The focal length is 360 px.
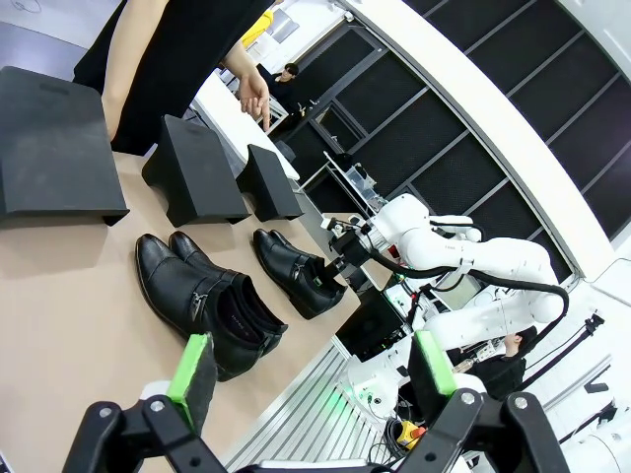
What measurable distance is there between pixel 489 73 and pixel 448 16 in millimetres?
904

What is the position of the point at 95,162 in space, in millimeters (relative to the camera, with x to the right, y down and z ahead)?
(-330, -120, 458)

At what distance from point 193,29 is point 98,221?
1.653 ft

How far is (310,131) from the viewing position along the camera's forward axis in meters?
4.602

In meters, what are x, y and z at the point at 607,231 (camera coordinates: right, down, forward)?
(3.410, -0.127, 3.168)

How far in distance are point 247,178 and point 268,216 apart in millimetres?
134

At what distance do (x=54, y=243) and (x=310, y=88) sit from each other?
14.826 feet

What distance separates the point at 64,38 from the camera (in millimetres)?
2149

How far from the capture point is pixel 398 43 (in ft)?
12.761

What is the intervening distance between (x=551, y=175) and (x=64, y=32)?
16.805ft

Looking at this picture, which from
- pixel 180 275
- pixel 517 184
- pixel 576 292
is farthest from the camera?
pixel 517 184

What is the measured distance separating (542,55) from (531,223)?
2077 millimetres

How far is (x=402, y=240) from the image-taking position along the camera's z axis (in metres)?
0.817

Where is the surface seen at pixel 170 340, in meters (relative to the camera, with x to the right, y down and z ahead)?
(-0.214, 0.145, 0.485)

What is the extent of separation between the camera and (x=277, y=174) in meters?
1.152

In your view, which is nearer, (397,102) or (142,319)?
(142,319)

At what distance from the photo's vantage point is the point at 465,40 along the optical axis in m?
3.573

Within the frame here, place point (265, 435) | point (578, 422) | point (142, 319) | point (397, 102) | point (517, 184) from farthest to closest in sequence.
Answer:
point (397, 102)
point (517, 184)
point (578, 422)
point (265, 435)
point (142, 319)

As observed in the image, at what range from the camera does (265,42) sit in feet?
14.024

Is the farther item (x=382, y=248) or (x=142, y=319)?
(x=382, y=248)

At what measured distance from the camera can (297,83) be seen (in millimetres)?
4471

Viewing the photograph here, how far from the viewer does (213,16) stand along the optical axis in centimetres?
69.6

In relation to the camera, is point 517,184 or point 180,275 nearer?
point 180,275
